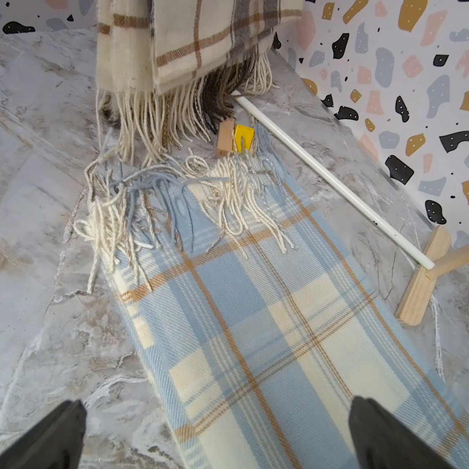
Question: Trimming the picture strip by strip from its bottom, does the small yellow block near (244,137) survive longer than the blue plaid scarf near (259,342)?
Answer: Yes

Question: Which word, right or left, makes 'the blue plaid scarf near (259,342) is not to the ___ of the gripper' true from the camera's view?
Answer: Left

